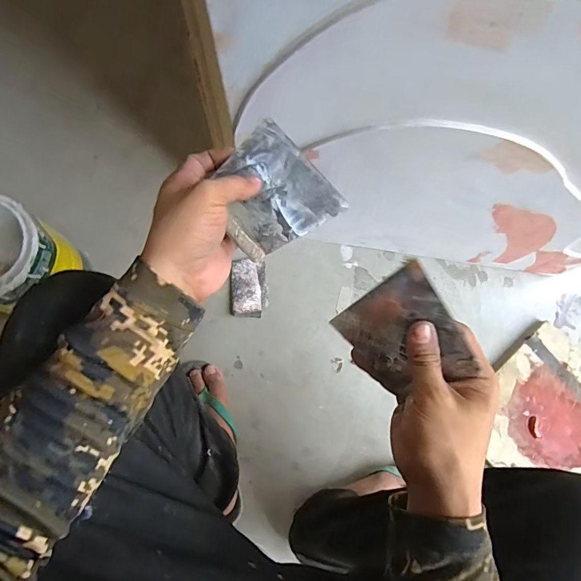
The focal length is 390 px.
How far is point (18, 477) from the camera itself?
0.256m

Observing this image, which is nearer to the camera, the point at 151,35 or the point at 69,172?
the point at 69,172

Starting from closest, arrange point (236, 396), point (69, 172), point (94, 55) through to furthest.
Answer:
point (236, 396) → point (69, 172) → point (94, 55)

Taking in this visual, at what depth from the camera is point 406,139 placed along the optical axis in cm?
48.0

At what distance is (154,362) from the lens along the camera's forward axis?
306mm

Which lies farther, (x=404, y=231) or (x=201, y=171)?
(x=404, y=231)

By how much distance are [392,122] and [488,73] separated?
109 mm

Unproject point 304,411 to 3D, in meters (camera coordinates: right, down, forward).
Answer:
(0.026, 0.224, 0.724)

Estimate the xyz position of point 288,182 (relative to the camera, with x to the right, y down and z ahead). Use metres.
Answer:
(-0.002, -0.096, 0.348)

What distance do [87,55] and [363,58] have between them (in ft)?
2.893

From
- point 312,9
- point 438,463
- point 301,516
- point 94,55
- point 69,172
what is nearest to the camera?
point 438,463

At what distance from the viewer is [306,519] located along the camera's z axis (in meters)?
0.633

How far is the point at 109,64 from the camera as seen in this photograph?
100.6 cm

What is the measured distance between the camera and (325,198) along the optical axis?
348mm

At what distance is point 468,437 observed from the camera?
27.5cm

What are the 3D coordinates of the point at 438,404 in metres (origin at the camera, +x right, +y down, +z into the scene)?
(0.105, 0.081, 0.279)

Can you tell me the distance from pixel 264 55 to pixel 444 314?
312mm

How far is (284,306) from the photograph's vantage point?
78.2 cm

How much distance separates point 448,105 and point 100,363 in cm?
42.0

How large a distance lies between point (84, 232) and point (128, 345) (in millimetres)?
681

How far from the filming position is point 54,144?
0.818 meters

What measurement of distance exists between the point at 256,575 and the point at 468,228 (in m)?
0.578

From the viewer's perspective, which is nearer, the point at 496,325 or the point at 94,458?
the point at 94,458
